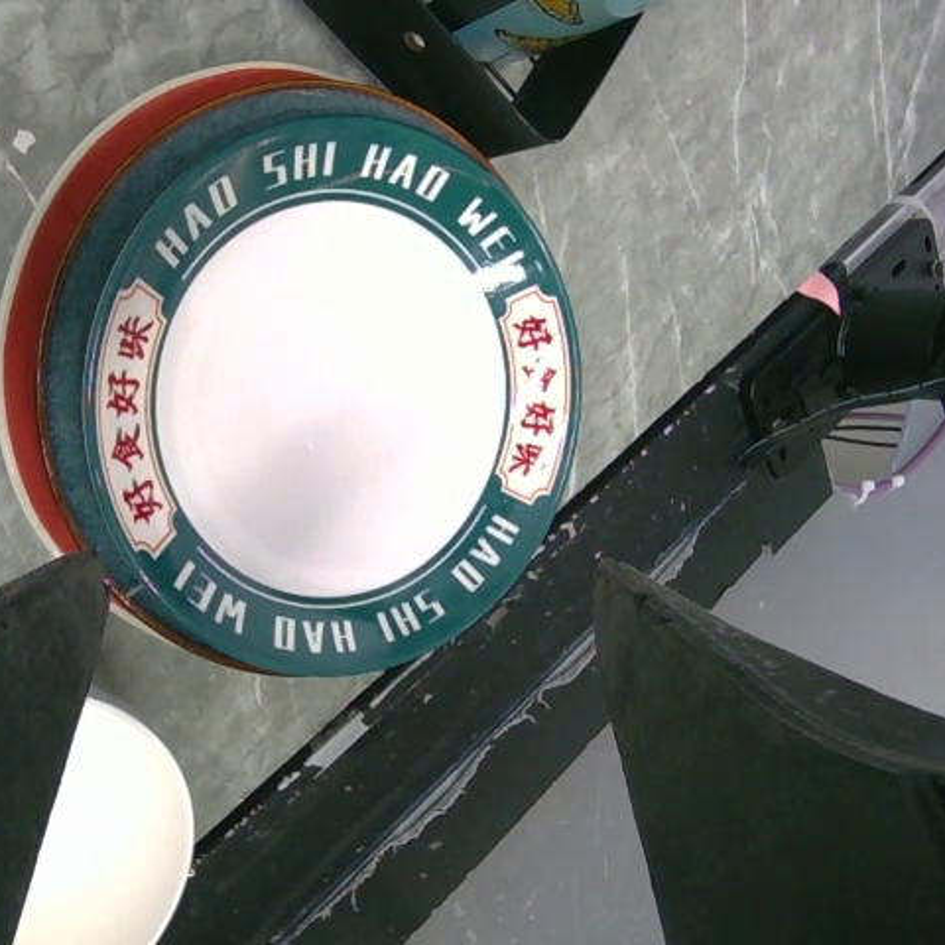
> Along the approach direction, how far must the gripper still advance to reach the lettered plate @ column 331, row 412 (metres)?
0.141 m
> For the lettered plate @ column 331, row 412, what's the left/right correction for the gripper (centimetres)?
1.3 cm to the left
